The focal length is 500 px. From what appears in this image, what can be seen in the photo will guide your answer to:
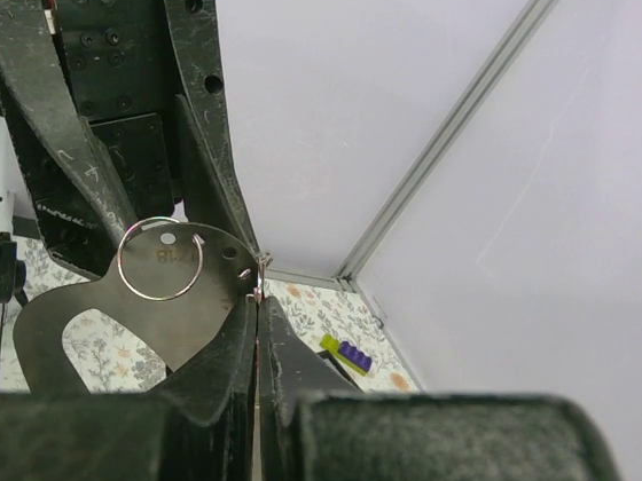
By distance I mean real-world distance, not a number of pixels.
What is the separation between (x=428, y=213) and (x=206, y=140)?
2.929 ft

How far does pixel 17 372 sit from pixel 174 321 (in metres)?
0.503

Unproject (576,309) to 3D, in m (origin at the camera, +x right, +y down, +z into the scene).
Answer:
(0.374, 0.103, 0.781)

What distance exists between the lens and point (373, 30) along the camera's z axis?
0.833 m

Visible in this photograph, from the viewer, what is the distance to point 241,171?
904 mm

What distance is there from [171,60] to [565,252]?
0.761m

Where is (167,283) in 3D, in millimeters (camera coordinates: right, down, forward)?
(-48, 13, 151)

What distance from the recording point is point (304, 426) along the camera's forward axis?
3.4cm

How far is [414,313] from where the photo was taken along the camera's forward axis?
1.016m

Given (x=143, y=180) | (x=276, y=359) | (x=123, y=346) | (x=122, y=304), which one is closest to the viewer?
(x=276, y=359)

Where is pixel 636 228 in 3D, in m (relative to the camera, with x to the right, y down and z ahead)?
(0.431, -0.016, 0.736)

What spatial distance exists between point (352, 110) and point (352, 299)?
396mm

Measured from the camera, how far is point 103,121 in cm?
18.9

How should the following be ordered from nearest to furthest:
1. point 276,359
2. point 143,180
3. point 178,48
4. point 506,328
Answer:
1. point 276,359
2. point 178,48
3. point 143,180
4. point 506,328

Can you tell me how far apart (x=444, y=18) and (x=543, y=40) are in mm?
177

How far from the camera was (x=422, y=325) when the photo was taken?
3.272 ft

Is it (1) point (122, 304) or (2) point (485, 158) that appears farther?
(2) point (485, 158)

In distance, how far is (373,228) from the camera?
1118 mm

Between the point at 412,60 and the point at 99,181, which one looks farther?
the point at 412,60

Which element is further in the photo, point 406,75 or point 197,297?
point 406,75

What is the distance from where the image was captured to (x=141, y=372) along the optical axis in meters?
0.624

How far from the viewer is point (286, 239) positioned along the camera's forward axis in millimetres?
1052

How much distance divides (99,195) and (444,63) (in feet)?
2.885
